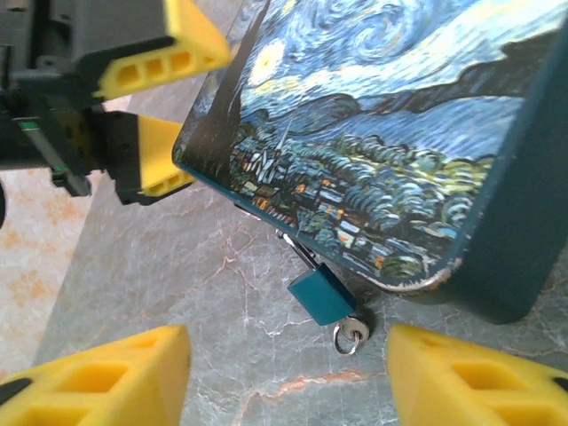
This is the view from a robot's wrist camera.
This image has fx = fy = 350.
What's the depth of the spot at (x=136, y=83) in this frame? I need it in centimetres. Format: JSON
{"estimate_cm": 14.8}
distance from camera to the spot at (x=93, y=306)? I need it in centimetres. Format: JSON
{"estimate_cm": 41.9}
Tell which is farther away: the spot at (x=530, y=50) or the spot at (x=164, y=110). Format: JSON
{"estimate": "spot at (x=164, y=110)"}
